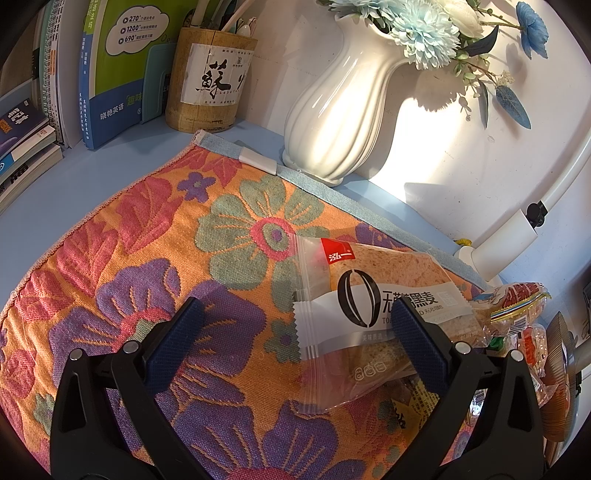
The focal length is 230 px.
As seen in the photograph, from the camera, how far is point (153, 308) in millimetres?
94

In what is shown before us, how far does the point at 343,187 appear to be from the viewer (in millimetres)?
249

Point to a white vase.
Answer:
(344, 122)

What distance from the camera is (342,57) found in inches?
5.68

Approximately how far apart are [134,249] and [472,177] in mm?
359

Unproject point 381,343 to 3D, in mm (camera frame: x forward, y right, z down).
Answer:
(108, 47, 59)

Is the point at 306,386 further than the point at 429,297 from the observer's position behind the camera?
No

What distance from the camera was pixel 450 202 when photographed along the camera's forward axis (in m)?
0.261

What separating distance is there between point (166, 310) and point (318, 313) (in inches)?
3.13

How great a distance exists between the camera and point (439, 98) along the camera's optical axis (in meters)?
0.185

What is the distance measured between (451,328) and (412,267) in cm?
5.3

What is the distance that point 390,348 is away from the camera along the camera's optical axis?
106 mm

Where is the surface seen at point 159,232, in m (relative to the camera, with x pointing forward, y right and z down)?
(0.122, -0.083, -0.003)

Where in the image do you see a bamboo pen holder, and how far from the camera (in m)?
(211, 81), 0.180 m

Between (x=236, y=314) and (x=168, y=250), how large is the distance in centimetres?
5.4

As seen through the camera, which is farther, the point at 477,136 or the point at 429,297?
the point at 477,136

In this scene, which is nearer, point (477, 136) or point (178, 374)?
point (178, 374)

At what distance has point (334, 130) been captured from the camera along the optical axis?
6.92 inches

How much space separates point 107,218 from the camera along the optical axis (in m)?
0.110
